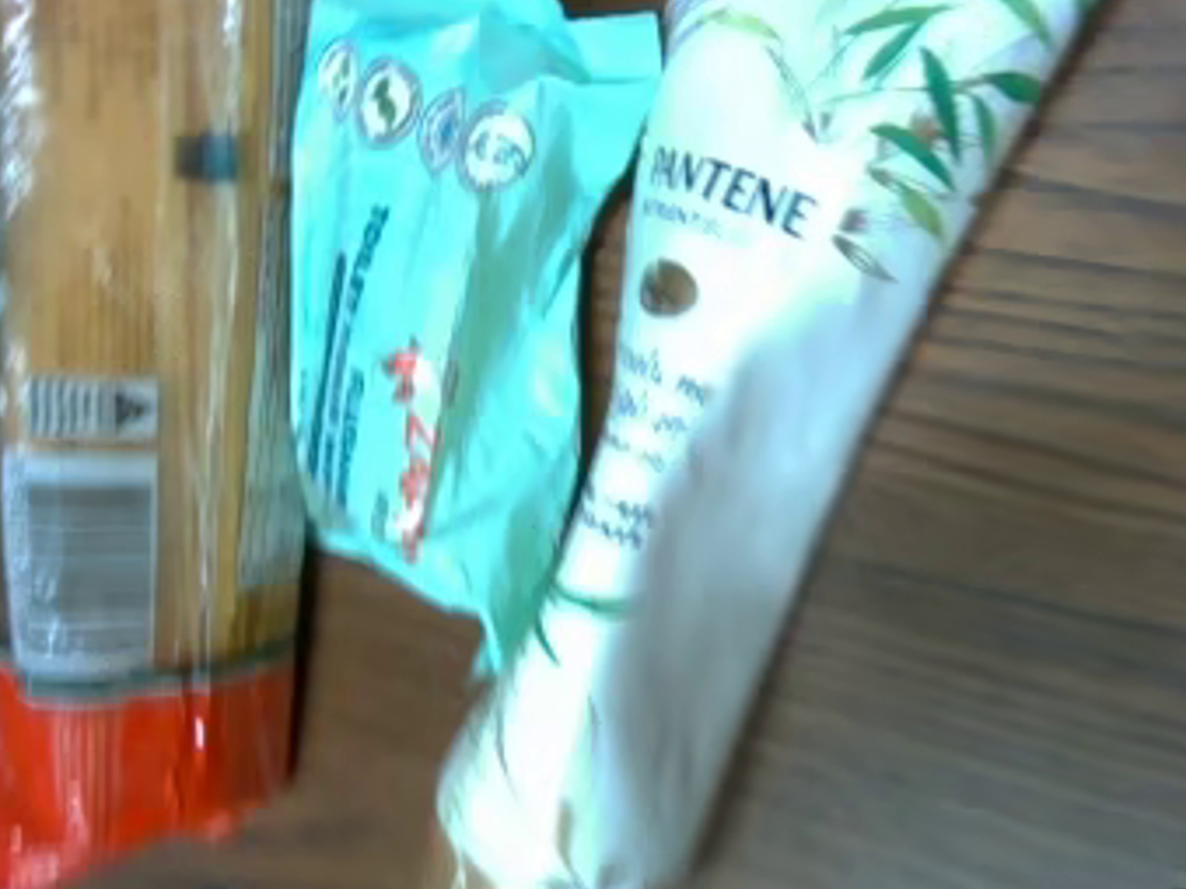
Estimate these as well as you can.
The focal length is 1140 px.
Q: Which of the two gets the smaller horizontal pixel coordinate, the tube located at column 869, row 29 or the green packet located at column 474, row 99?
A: the green packet
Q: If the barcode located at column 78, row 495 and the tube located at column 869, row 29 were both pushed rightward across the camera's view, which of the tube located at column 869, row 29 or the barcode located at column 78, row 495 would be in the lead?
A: the tube
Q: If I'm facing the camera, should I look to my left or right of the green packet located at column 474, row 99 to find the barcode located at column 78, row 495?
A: right
